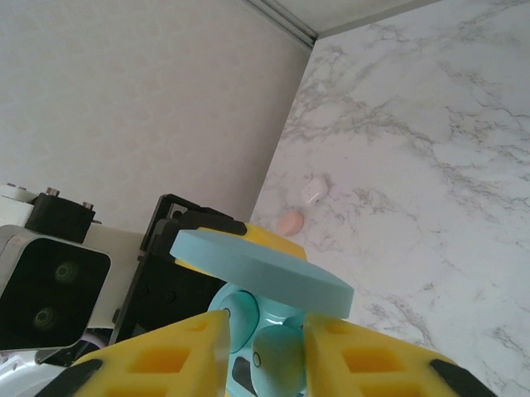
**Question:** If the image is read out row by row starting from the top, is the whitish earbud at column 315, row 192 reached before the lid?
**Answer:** Yes

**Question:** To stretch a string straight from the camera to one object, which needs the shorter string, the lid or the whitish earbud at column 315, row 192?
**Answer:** The lid

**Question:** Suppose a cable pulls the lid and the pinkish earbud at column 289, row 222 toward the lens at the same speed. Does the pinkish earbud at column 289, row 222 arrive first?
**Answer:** No

